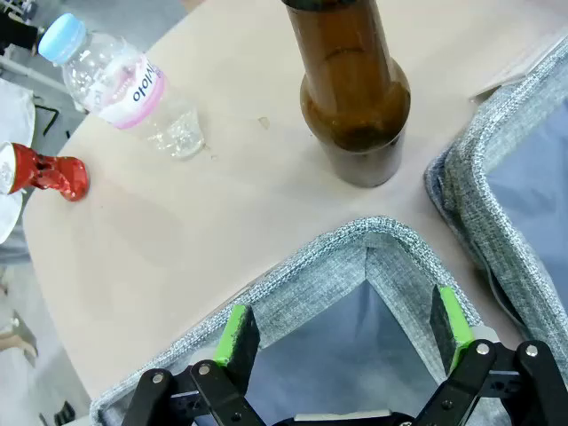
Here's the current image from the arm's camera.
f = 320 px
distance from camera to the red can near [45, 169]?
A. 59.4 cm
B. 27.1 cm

B.

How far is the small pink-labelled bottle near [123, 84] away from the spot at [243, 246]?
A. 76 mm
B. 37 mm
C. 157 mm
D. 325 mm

C.

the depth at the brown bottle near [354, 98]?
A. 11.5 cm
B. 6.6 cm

A.

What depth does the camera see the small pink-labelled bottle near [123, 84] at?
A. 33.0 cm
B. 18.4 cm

B.

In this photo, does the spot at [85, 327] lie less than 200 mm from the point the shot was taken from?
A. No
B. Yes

A.

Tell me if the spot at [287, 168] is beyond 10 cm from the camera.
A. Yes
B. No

A.

